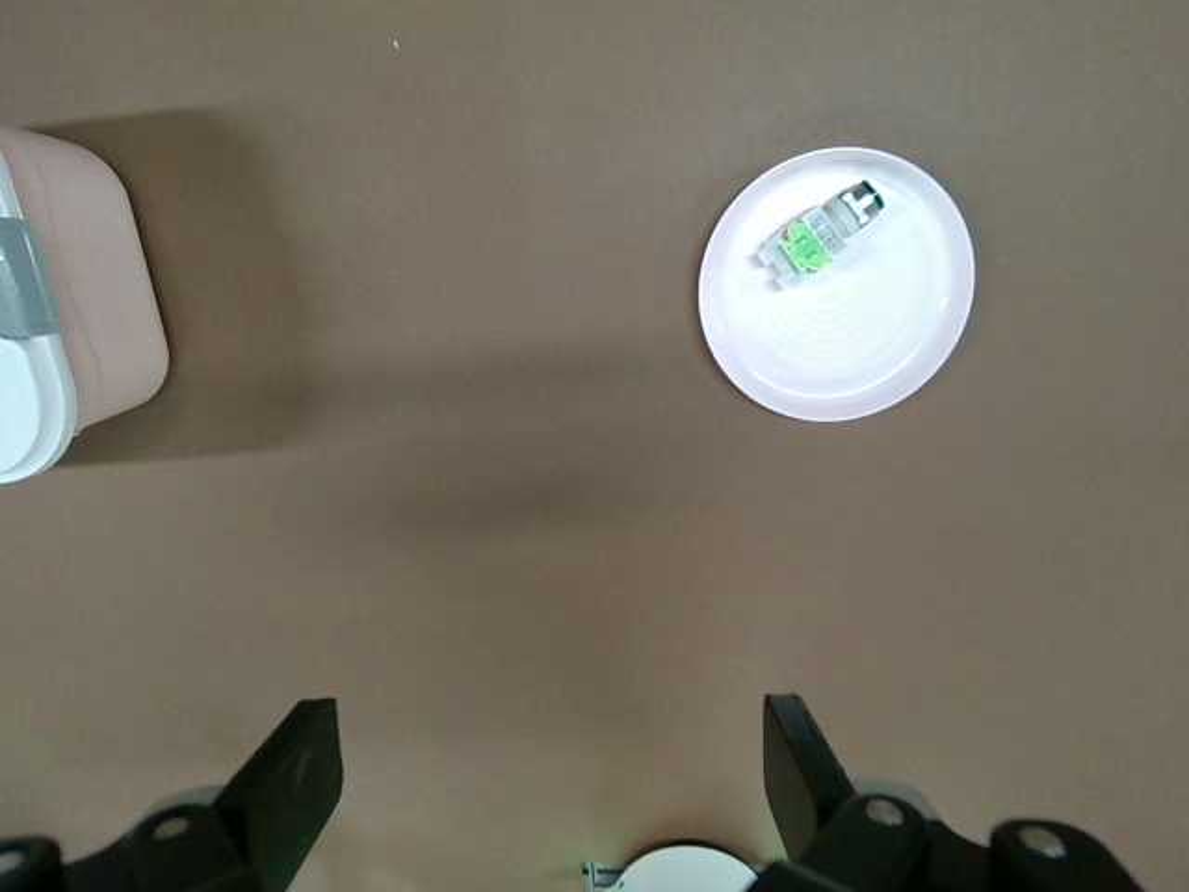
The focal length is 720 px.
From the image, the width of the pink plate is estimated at 19cm.
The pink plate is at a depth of 52cm.
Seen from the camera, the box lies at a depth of 44cm.
